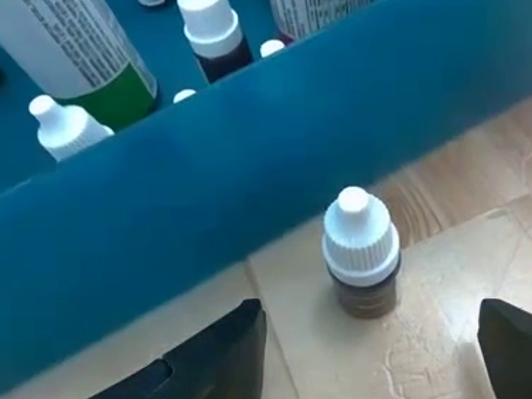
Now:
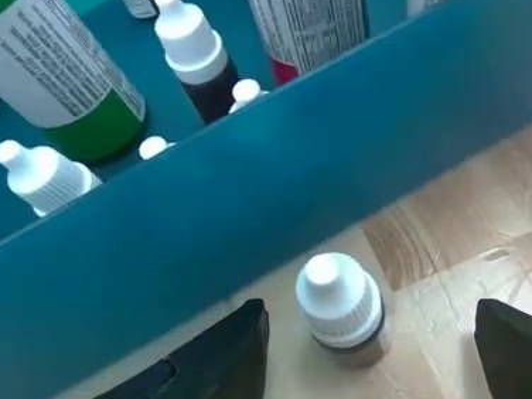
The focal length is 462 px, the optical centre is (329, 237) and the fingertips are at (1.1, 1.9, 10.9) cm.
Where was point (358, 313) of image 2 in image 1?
[381, 248]
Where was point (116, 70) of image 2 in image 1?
[132, 48]
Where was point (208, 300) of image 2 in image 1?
[224, 261]
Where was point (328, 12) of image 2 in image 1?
out of view
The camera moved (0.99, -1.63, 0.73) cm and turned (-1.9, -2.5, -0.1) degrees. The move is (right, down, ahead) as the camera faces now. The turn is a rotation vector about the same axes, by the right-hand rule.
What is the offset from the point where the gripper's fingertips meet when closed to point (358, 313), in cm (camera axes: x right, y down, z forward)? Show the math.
Match in image 1: (381, 248)
Lens distortion: small
With the camera's turn undone = (381, 248) rotated by (1.9, 2.5, 0.1) degrees = (402, 233)
Shift in y = 233 - 313 = -80 px
Pixels from centre = 233 - 237 = -4 px
Depth = (focal length · move down - pixels from centre · move ahead) / shift = (462 · (-1.63) - (-4) · 0.73) / (-80) = (-753.06 - (-2.92)) / (-80) = -750.14 / (-80) = 9.4 cm
Right of the camera = (x - centre x) · depth / focal length = (358 - 329) · 9.4 / 462 = 0.6 cm
Down from the camera = (y - centre y) · depth / focal length = (313 - 237) · 9.4 / 462 = 1.5 cm
Offset = (right, down, depth) - fingertips = (0.6, 1.5, 9.4) - (1.1, 1.9, 10.9) = (-0.5, -0.4, -1.5) cm
Between the fingers? yes
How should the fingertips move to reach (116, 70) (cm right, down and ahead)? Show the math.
Match in image 1: (132, 48)
Lens distortion: small
With the camera's turn undone = (132, 48) rotated by (1.9, 2.5, 0.1) degrees = (153, 33)
Shift in x = 153 - 116 = 37 px
Pixels from centre = 153 - 329 = -176 px
Depth = (focal length · move right - pixels from centre · move ahead) / shift = (462 · 0.99 - (-176) · 0.73) / 37 = (457.38 - (-128.48)) / 37 = 585.86 / 37 = 15.8 cm
Right of the camera = (x - centre x) · depth / focal length = (116 - 329) · 15.8 / 462 = -7.3 cm
Down from the camera = (y - centre y) · depth / focal length = (70 - 237) · 15.8 / 462 = -5.7 cm
Offset = (right, down, depth) - fingertips = (-7.3, -5.7, 15.8) - (1.1, 1.9, 10.9) = (-8.4, -7.6, 4.9) cm
Between the fingers? no
